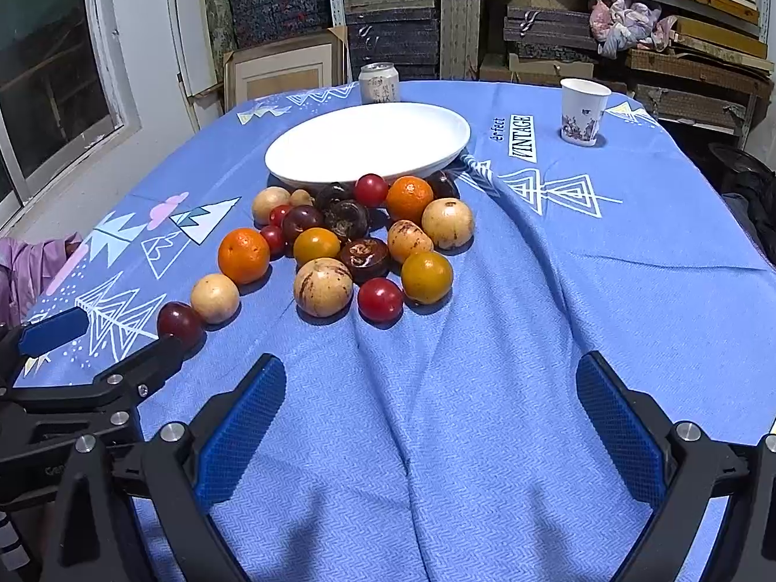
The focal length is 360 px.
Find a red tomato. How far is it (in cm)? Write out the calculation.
Location: (378, 297)
Endpoints: (357, 300), (403, 300)
Apparent span = 403 − 357 = 46 px
Physical span ≈ 3.2 cm
Depth = focal length × physical span / apparent span = 360 × 3.2 / 46 = 25.0 cm
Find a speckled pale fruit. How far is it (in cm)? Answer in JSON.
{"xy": [216, 299], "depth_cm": 24.0}
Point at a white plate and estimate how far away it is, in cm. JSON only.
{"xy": [392, 140], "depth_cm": 47.1}
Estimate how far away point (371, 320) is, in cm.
24.5
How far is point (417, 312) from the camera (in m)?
0.255
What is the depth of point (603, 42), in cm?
108.1
